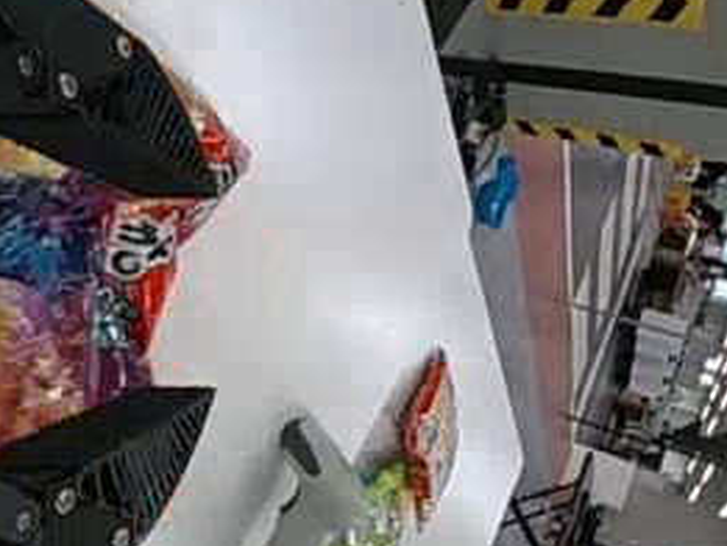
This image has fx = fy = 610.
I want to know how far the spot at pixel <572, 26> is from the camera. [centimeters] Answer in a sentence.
The depth of the spot at pixel <572, 26> is 224 cm.
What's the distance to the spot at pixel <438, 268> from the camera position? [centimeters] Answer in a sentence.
From the viewpoint of this photo, the spot at pixel <438, 268> is 69 cm away.
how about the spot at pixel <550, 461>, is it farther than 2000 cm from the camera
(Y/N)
N
